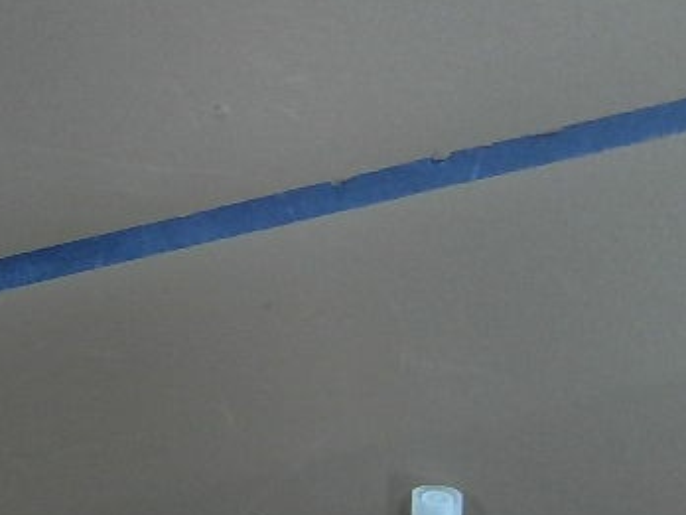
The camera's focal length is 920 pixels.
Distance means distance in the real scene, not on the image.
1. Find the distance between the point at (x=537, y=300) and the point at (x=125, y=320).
0.13 m
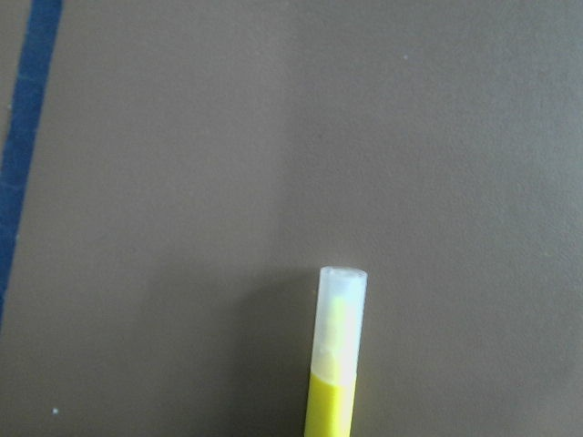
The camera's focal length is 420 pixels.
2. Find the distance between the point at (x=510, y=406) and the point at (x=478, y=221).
0.07 m
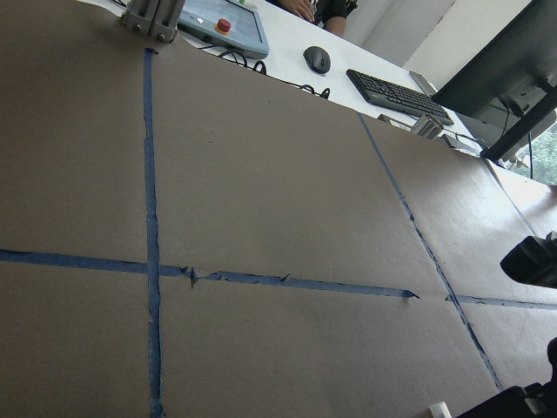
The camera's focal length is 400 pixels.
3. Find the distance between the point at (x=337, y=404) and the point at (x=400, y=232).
0.29 m
